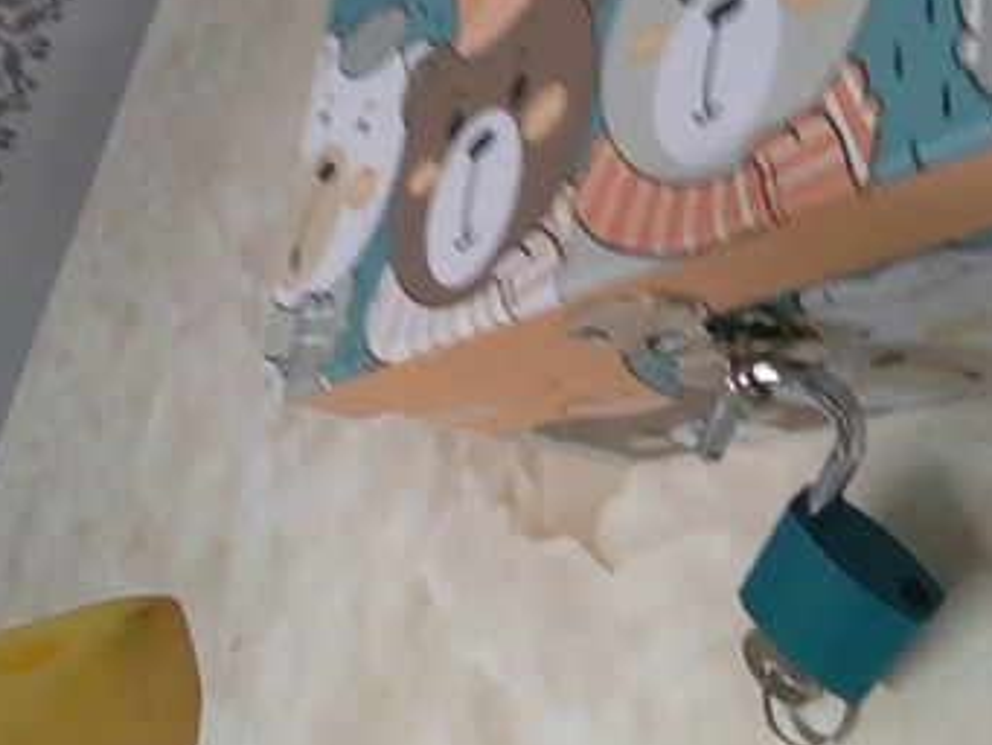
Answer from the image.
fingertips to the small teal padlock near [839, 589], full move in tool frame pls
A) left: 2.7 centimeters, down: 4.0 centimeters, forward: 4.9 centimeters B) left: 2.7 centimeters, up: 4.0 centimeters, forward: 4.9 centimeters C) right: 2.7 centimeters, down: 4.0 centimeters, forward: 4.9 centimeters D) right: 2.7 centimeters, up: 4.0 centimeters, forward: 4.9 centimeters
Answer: C) right: 2.7 centimeters, down: 4.0 centimeters, forward: 4.9 centimeters
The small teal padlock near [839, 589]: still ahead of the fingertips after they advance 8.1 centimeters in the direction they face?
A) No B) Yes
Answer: A) No
